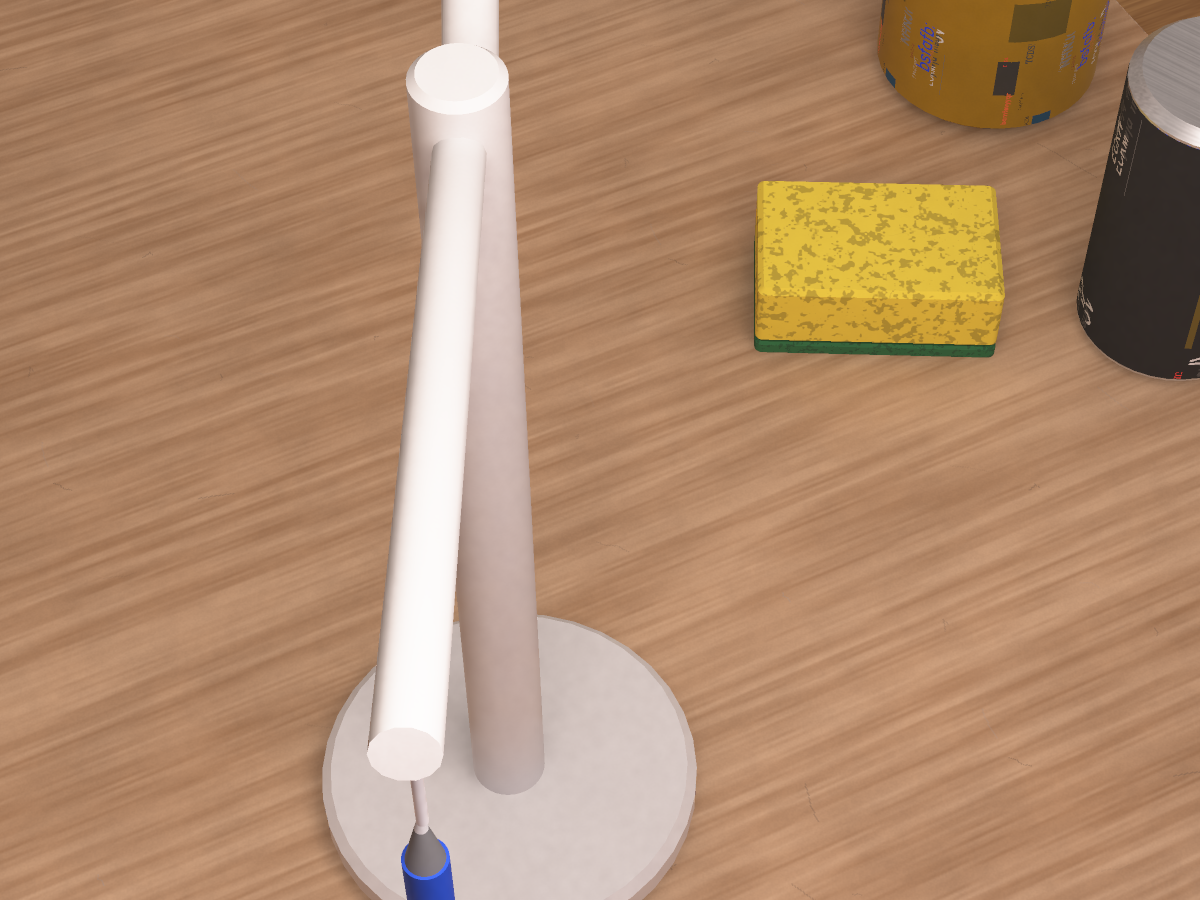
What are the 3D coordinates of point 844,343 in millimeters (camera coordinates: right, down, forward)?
(89, -39, 859)

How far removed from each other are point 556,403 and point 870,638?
0.147 metres

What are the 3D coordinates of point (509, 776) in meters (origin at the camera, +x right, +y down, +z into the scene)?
(-0.028, 0.100, 0.727)

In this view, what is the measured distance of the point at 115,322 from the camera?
877 millimetres

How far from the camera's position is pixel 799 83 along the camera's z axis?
95.2 centimetres

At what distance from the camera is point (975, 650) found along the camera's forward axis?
0.784 meters

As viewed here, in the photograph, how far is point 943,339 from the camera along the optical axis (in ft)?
2.802

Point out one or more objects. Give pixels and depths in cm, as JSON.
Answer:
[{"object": "sponge", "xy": [877, 269], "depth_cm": 84.4}]

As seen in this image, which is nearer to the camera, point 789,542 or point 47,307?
point 789,542

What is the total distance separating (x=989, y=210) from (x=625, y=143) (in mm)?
153

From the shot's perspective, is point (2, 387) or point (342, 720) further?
point (2, 387)

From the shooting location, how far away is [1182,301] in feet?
2.680

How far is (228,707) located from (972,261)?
0.305 m

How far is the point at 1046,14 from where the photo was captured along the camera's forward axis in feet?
2.896

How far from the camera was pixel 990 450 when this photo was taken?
32.91 inches

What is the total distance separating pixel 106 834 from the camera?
0.744 m

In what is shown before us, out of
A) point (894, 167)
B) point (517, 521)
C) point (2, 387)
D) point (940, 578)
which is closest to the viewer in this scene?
point (517, 521)

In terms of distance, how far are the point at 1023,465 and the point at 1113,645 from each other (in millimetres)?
79
